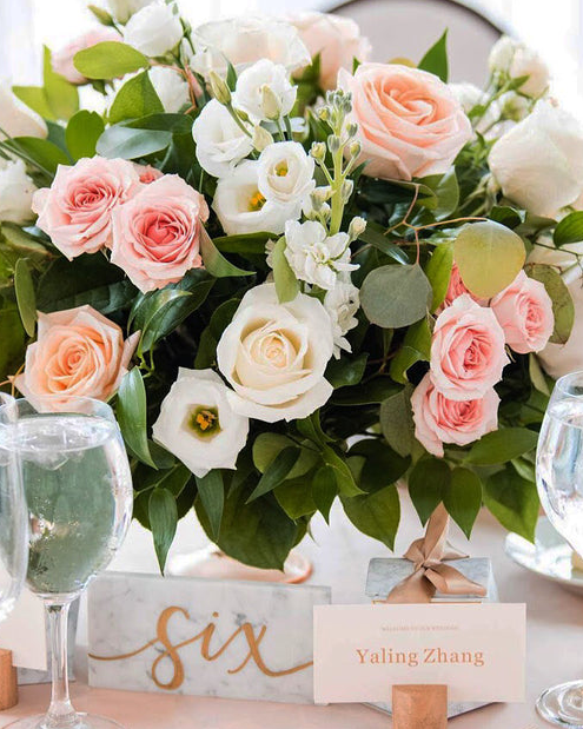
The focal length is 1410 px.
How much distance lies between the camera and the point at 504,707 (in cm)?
105

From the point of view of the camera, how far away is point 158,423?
3.28ft

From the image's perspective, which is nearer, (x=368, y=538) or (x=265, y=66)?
(x=265, y=66)

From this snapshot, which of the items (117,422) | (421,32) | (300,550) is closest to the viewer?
(117,422)

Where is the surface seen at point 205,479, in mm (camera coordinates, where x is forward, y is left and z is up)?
(1047, 64, -85)

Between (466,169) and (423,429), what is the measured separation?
0.89ft

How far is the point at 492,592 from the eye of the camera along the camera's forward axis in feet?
3.45

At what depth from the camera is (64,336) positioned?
3.39 ft

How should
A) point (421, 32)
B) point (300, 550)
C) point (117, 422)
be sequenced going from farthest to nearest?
point (421, 32), point (300, 550), point (117, 422)

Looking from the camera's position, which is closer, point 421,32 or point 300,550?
point 300,550

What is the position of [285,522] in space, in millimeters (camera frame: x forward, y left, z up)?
(1087, 5, -121)

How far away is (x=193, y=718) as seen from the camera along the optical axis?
3.40 feet

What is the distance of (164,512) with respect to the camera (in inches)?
41.0

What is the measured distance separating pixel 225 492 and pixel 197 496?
0.02 m

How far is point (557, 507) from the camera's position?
96cm

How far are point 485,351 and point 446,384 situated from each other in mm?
38

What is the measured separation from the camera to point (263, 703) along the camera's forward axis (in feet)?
3.48

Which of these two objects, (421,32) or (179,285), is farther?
(421,32)

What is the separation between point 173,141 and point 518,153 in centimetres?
26

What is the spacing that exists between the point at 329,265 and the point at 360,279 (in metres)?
0.10

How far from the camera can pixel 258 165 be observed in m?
0.98

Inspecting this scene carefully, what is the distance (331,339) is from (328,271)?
53 millimetres

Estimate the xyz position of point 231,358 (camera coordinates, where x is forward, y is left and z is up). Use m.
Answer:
(0.96, 0.04, 0.00)
